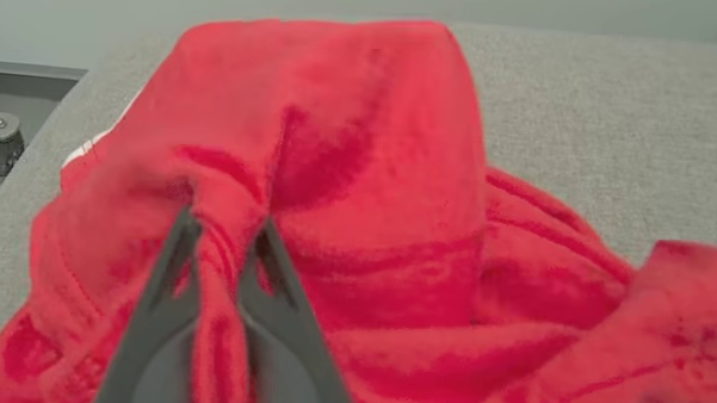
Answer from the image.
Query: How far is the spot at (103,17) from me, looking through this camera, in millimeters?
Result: 678 millimeters
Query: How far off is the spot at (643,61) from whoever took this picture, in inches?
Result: 13.3 inches
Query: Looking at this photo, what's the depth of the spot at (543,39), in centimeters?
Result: 35.3 centimeters
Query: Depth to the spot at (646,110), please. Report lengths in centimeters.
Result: 30.5 centimeters
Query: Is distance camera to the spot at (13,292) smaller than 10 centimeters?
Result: no
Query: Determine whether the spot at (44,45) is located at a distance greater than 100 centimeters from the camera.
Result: no
